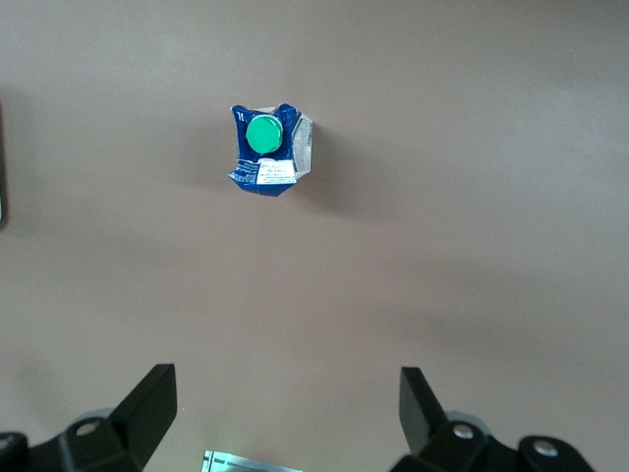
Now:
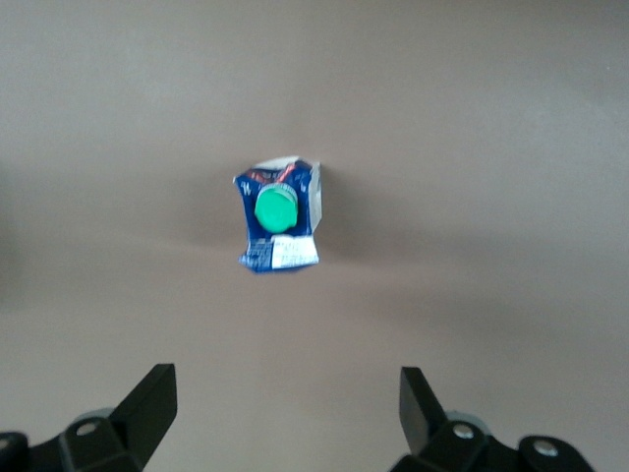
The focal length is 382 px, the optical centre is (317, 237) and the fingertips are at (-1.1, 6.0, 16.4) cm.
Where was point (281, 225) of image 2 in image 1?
[267, 148]
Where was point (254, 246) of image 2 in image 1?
[242, 165]
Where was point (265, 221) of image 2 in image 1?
[254, 143]
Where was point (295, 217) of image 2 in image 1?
[279, 142]
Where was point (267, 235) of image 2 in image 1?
[255, 158]
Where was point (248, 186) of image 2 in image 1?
[242, 115]
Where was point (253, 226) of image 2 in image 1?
[243, 147]
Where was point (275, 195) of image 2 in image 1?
[264, 122]
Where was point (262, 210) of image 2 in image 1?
[252, 134]
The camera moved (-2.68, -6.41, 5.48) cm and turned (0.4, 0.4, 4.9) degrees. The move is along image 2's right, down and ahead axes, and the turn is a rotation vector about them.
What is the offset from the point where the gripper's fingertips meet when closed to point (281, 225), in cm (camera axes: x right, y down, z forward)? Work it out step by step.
Same point in image 1: (267, 148)
Lens distortion: small
Corrected for the turn = (267, 148) rotated by (-0.4, -0.4, -4.9) degrees = (257, 155)
Parallax in y = 155 − 225 = -70 px
Pixels from centre = 155 − 237 = -82 px
Depth = (focal length × move down − pixels from centre × move ahead) / parallax = (382 × (-6.41) − (-82) × 5.48) / (-70) = (-2448.62 − (-449.36)) / (-70) = -1999.26 / (-70) = 28.6 cm
Right of the camera = (x − centre x) × depth / focal length = (281 − 317) × 28.6 / 382 = -2.7 cm
Down from the camera = (y − centre y) × depth / focal length = (225 − 237) × 28.6 / 382 = -0.9 cm
From the fingertips = (right, down, depth) − fingertips = (-2.7, -0.9, 28.6) − (-1.1, 6.0, 16.4) = (-1.6, -6.9, 12.2) cm
Is that point where the fingertips would close? no
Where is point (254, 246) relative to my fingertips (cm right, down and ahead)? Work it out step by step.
Same point in image 1: (242, 165)
Lens distortion: small
Corrected for the turn = (242, 165) rotated by (-0.4, -0.4, -4.9) degrees = (234, 174)
Parallax in y = 174 − 246 = -72 px
Pixels from centre = 174 − 237 = -63 px
Depth = (focal length × move down − pixels from centre × move ahead) / parallax = (382 × (-6.41) − (-63) × 5.48) / (-72) = (-2448.62 − (-345.24)) / (-72) = -2103.38 / (-72) = 29.2 cm
Right of the camera = (x − centre x) × depth / focal length = (254 − 317) × 29.2 / 382 = -4.8 cm
Down from the camera = (y − centre y) × depth / focal length = (246 − 237) × 29.2 / 382 = 0.7 cm
From the fingertips = (right, down, depth) − fingertips = (-4.8, 0.7, 29.2) − (-1.1, 6.0, 16.4) = (-3.7, -5.3, 12.8) cm
Is that point where the fingertips would close? no
